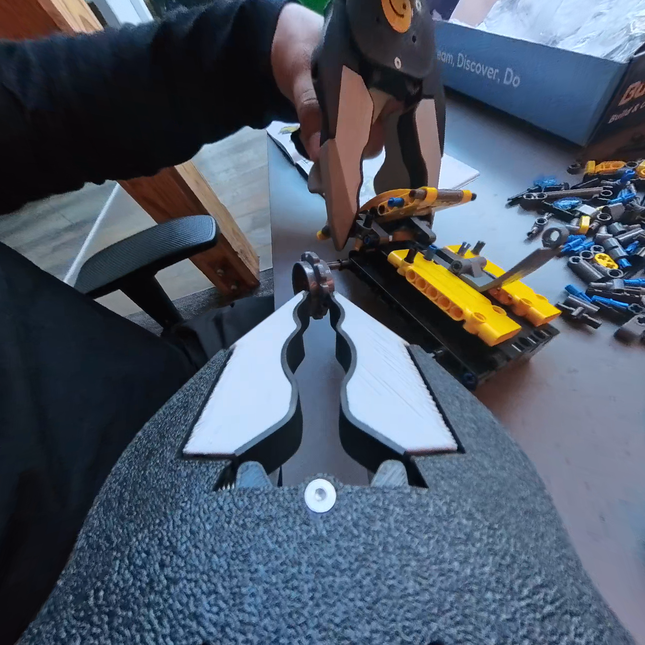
distance from camera to point (492, 220)? No need to be exact. 0.22 meters.
camera to point (175, 70) distance pls
No need to be exact. 0.22 meters.
How much further from the lens than point (229, 570) is point (338, 463)? No need to be exact. 0.12 meters.
